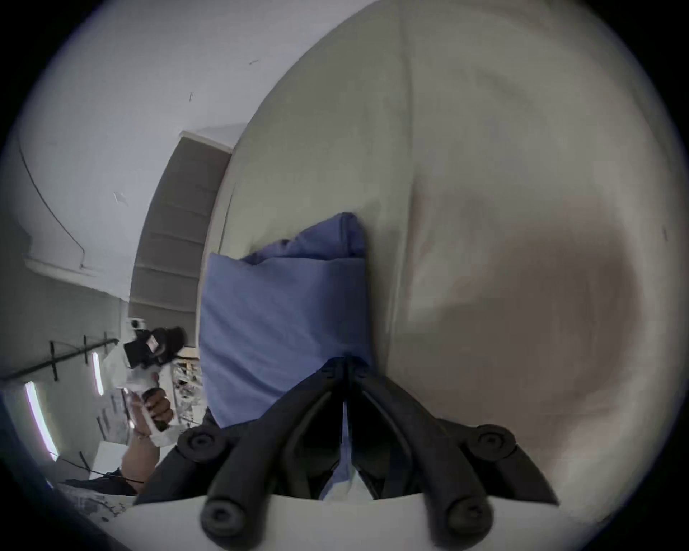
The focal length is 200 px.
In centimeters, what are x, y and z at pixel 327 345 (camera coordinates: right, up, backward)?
(-1.0, -4.0, -11.4)

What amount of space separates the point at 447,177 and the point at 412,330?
0.073 meters

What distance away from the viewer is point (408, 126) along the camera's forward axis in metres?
0.097

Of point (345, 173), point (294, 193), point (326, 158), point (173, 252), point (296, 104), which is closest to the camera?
point (345, 173)

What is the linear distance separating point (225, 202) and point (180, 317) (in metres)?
0.594

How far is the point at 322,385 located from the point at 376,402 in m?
0.024

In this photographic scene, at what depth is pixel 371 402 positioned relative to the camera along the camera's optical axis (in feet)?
0.229

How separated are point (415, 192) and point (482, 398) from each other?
0.098 meters

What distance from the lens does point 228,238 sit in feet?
1.189

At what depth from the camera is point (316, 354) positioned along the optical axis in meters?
0.120

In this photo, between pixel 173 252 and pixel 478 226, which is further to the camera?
pixel 173 252

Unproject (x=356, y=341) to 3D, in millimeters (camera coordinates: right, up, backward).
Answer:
(6, -35, -105)

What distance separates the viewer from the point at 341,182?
0.132 metres

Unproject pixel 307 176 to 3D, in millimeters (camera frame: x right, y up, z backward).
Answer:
(-33, 90, -168)

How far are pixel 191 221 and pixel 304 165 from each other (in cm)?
96.3

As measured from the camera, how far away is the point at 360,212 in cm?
11.6

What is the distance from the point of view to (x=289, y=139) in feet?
0.755

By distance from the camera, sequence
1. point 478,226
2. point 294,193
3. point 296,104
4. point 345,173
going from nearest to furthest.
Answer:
1. point 478,226
2. point 345,173
3. point 294,193
4. point 296,104

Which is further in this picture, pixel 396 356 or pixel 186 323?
pixel 186 323

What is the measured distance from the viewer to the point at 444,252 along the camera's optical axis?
8.0 centimetres

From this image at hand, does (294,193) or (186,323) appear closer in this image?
(294,193)

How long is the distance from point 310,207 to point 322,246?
46 millimetres

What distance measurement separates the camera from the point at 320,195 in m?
0.146
